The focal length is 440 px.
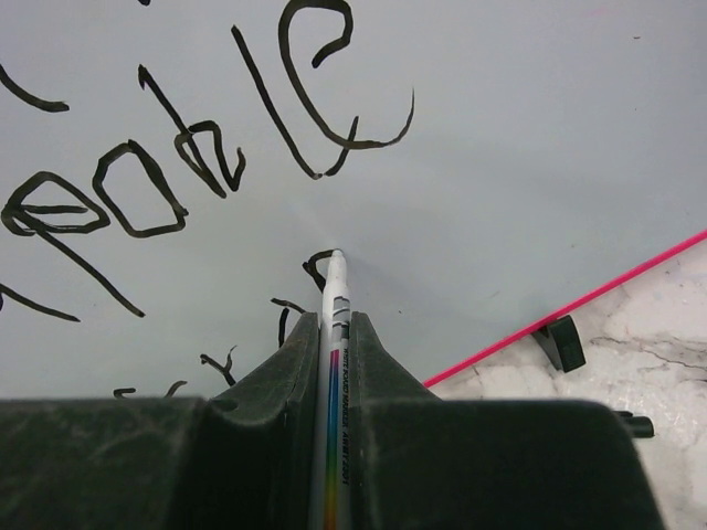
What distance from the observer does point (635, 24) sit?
170 mm

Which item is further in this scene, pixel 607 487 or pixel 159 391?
pixel 159 391

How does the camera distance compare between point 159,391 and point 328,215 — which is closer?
point 328,215

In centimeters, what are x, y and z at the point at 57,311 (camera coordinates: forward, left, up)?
(17.8, 12.4, -1.8)

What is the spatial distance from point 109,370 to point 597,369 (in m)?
0.254

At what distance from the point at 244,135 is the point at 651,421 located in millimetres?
247

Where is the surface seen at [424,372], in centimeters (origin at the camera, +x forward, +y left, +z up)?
(24.0, -3.8, -5.8)

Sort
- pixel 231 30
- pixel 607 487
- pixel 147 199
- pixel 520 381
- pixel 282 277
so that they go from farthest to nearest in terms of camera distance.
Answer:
pixel 520 381, pixel 282 277, pixel 147 199, pixel 231 30, pixel 607 487

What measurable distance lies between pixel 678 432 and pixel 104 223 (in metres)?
0.290

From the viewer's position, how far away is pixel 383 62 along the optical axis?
0.157 metres

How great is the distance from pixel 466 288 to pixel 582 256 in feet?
0.212

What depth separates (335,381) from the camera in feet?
0.359

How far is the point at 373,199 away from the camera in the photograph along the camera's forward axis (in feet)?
0.602

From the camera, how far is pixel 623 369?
0.789ft

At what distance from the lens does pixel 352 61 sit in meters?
0.155

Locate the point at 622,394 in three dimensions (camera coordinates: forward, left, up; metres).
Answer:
(0.236, -0.146, -0.070)

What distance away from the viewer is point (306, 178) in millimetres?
172

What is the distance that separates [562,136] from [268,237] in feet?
0.441

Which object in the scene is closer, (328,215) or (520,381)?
(328,215)

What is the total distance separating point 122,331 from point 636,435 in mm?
257

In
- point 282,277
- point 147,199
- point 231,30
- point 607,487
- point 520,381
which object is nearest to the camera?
point 607,487

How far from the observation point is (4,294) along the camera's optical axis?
170mm

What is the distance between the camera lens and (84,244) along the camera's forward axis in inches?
6.57
